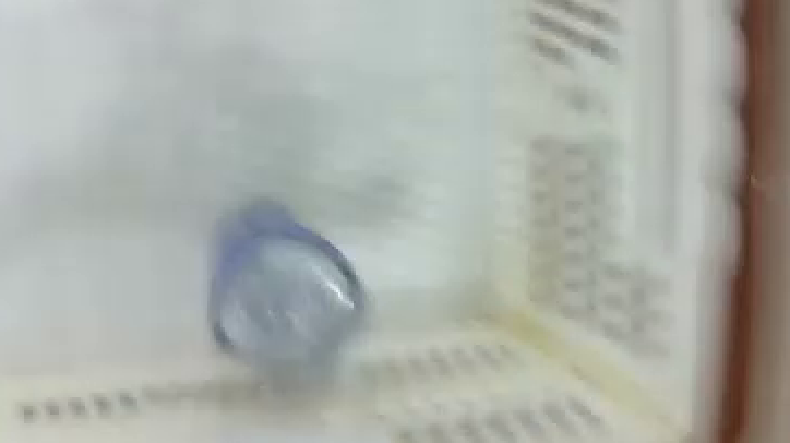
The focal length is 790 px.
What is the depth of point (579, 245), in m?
0.331
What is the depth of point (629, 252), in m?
0.290
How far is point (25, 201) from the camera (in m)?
0.347
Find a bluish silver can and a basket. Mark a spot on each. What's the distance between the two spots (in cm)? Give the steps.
Bluish silver can: at (284, 293), depth ≈ 27.1 cm
Basket: at (688, 153), depth ≈ 25.1 cm
Offset in the image plane ≈ 14.4 cm
Depth offset = 27.1 - 25.1 = 2.0 cm
Total distance = sqrt(offset in the image plane^2 + depth offset^2) = sqrt(14.4^2 + 2.0^2) = 14.5 cm
